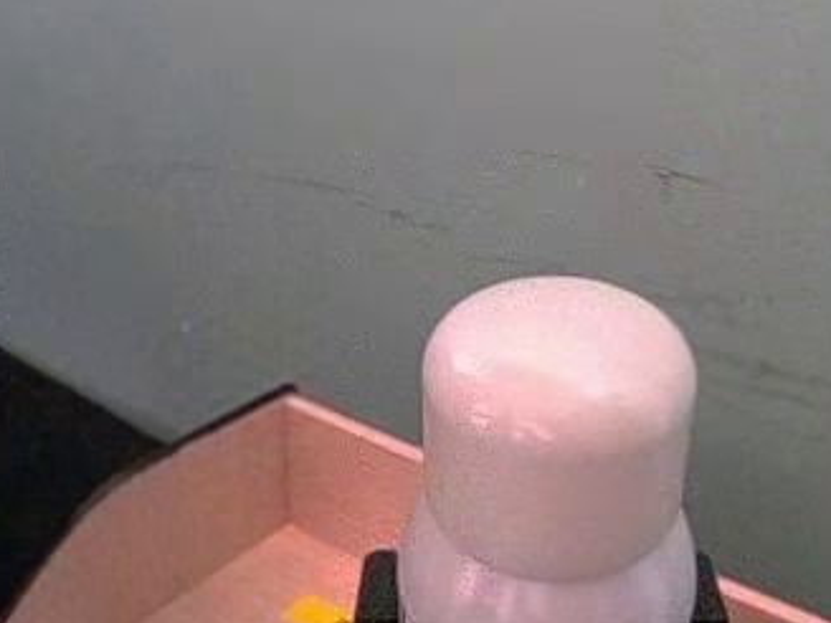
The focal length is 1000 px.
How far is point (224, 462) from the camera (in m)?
0.336
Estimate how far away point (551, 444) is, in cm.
11.0
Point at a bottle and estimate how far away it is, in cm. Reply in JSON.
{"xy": [543, 548], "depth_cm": 11.6}
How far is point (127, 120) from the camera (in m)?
0.516
